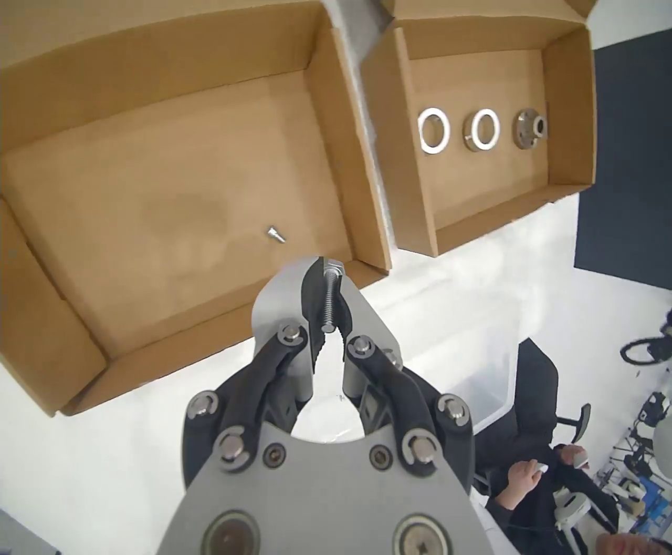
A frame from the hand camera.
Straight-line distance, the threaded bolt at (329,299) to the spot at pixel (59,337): 24.5 cm.
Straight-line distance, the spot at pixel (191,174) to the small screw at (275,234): 9.4 cm.
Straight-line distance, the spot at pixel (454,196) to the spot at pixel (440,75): 14.4 cm.
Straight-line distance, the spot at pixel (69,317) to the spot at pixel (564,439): 391.7 cm.
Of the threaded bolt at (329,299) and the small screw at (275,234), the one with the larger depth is the small screw.
